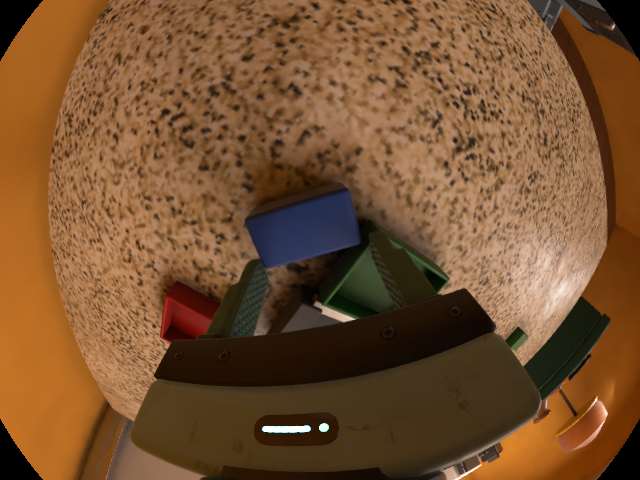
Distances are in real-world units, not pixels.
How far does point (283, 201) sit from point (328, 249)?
44mm

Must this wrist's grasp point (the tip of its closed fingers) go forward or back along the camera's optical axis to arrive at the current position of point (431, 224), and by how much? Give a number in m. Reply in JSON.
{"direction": "forward", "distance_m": 0.022}

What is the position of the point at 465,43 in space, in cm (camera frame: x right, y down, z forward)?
(12.7, -17.1, 10.7)

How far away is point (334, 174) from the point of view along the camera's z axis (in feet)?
0.50

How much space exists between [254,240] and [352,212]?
2.59 inches

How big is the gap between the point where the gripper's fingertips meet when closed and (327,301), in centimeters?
3.9

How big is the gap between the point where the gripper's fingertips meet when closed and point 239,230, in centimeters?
6.5

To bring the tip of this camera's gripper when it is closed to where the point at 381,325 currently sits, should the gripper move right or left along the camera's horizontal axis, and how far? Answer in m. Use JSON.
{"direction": "right", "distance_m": 0.020}

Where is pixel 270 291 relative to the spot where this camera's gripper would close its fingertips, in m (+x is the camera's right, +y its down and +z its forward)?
(-0.042, 0.033, 0.039)

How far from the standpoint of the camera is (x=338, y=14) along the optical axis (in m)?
0.10

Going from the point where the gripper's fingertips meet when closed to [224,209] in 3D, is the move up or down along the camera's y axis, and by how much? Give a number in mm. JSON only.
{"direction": "up", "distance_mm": 36}

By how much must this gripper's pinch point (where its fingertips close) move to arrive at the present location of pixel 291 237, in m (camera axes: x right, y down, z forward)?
(-0.016, -0.014, -0.011)

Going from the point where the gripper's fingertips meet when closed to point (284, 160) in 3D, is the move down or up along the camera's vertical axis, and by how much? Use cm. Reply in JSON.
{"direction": "up", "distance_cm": 6.9}

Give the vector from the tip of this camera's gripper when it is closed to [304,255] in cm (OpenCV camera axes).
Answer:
(-0.8, -0.2, -0.5)

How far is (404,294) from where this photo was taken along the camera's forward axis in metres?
0.09

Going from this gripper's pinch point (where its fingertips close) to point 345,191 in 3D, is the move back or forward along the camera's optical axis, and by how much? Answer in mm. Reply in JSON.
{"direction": "back", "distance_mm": 21}

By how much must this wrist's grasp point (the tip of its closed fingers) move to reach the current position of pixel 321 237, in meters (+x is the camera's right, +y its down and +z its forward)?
(0.004, -0.014, -0.010)

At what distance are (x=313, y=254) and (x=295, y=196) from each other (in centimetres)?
4.1

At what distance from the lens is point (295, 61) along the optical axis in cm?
11.8

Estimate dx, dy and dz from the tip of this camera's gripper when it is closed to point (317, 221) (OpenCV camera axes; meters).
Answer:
(0.001, -0.024, -0.015)
